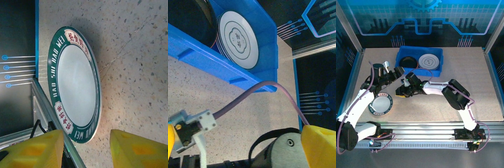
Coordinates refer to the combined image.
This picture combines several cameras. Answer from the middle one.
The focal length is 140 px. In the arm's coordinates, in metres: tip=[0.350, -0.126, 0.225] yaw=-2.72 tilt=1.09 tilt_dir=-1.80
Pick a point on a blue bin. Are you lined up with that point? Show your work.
Blue bin: pixel (209, 58)
Going straight down, the gripper lands at: (178, 129)
Error right in the picture ~ 0.070 m
Error up in the picture ~ 0.123 m
Picture right, in the arm's axes = (cos(yaw), sin(yaw)) = (cos(-2.72), sin(-2.72)) = (-0.912, -0.409)
Picture up, in the arm's axes = (-sin(yaw), cos(yaw)) = (0.409, -0.912)
Move = error right * picture right + error up * picture up = 0.070 * (-0.912, -0.409) + 0.123 * (0.409, -0.912) = (-0.014, -0.141) m
Goal = tip + move = (0.350, -0.126) + (-0.014, -0.141) = (0.336, -0.267) m
Distance to move = sqrt((-0.014)**2 + (-0.141)**2) = 0.142 m
Lined up (within 0.02 m)? 0.142 >= 0.02, so no
